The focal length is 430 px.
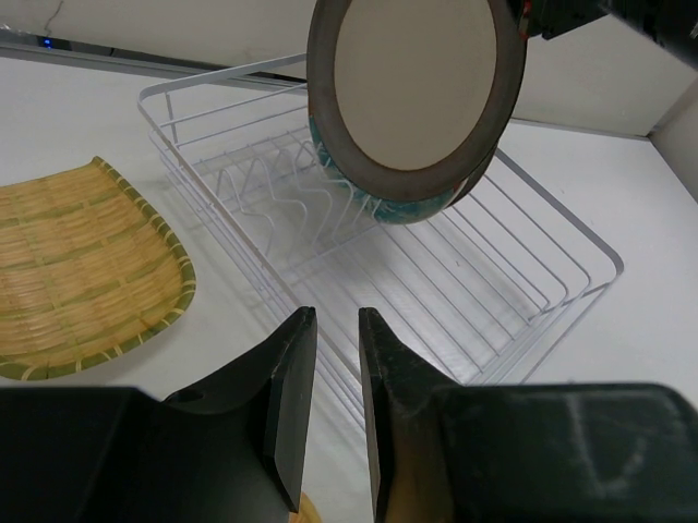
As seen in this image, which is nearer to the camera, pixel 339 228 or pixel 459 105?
pixel 459 105

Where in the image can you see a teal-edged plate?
[376, 205]

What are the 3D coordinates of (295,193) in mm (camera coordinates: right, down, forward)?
(-69, -90, 515)

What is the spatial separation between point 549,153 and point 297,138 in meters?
0.434

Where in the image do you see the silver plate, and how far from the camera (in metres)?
[409,93], 0.341 metres

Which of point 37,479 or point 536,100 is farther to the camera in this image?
point 536,100

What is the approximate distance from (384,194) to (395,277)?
0.409 ft

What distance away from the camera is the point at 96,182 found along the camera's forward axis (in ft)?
1.362

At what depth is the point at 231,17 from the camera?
1.838ft

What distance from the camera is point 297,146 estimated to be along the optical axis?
0.562 metres

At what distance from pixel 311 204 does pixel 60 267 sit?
26.2 cm

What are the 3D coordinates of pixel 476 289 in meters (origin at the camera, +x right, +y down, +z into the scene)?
(0.147, 0.025, 0.504)

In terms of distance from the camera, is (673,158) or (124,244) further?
(673,158)

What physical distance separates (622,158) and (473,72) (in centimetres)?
63.2

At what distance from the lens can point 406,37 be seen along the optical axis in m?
0.331

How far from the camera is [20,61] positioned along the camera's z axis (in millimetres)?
516

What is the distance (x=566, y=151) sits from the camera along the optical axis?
73.5 centimetres

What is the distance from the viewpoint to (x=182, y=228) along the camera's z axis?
445 millimetres

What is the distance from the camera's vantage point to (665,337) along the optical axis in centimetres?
54.0

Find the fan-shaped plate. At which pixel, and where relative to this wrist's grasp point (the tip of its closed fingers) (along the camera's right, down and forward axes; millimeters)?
[82, 272], offset (-238, -12, 232)
